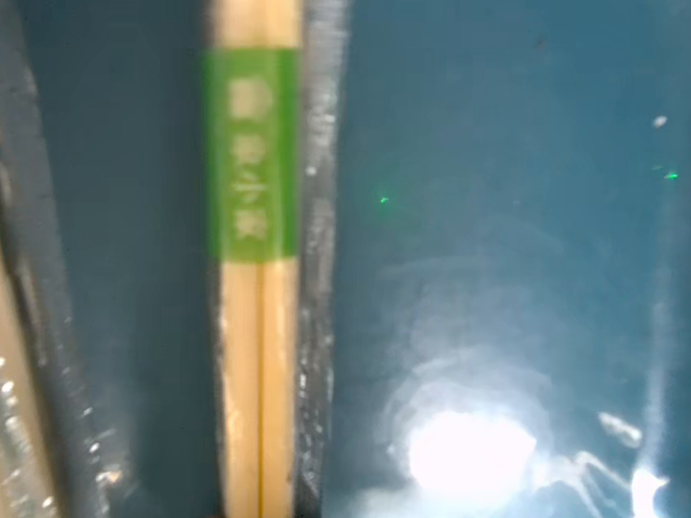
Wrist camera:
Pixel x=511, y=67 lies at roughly 7.9 cm from the camera.
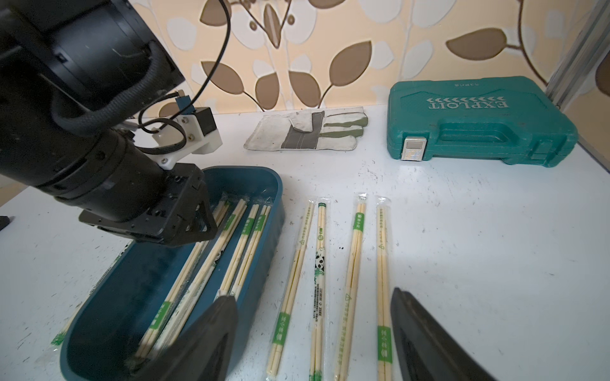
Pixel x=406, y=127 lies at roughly 34.5 cm from the camera.
